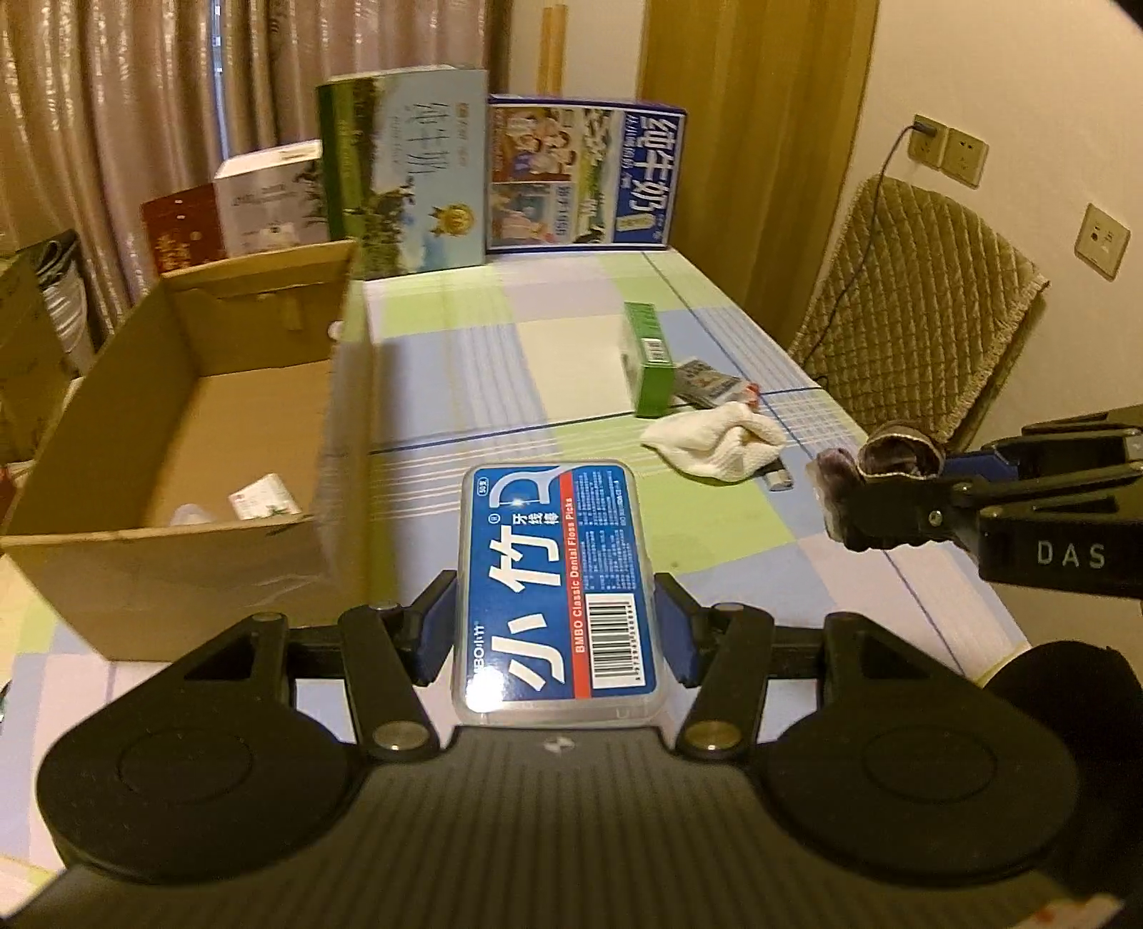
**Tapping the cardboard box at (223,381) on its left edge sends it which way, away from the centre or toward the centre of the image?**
toward the centre

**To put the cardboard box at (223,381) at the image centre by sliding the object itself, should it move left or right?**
right

